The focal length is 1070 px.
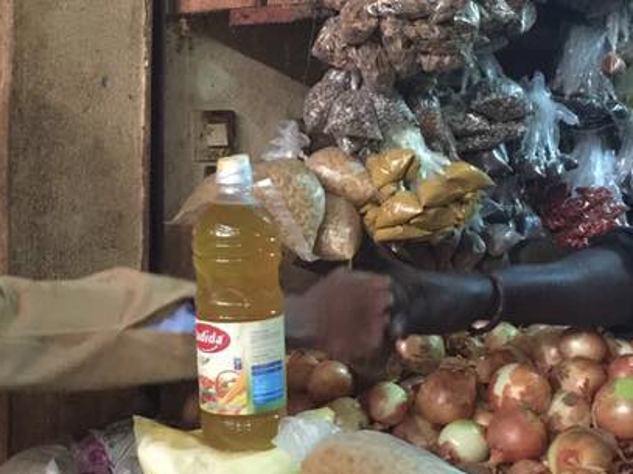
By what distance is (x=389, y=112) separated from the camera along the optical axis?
9.43ft

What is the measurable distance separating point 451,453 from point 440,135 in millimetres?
869

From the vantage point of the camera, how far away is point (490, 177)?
318 cm

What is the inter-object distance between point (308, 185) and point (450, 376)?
0.79 meters

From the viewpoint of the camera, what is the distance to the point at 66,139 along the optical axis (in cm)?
309

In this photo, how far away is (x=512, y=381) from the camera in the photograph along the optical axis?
3112 mm

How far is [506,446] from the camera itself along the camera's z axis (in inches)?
116

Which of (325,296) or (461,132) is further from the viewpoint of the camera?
(461,132)

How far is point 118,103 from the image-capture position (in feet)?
10.4

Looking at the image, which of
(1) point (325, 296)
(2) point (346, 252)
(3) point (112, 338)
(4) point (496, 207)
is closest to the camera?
(3) point (112, 338)

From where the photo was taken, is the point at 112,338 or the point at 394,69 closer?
the point at 112,338

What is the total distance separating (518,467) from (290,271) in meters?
0.89

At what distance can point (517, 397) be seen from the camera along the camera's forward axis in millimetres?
3089

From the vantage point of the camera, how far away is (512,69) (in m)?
3.71

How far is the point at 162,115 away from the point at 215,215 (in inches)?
54.7

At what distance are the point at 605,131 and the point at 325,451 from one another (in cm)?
220

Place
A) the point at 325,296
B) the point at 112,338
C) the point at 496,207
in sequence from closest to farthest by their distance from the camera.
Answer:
the point at 112,338, the point at 325,296, the point at 496,207

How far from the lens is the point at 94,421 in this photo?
3.20 m

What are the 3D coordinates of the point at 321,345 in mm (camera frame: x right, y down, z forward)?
(7, 197, 1948)

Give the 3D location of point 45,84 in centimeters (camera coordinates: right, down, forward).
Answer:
(-78, -44, 305)

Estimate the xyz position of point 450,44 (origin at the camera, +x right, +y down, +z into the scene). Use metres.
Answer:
(0.34, -0.50, 2.82)

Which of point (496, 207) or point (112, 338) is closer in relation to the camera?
point (112, 338)

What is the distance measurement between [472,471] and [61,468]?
3.56 ft
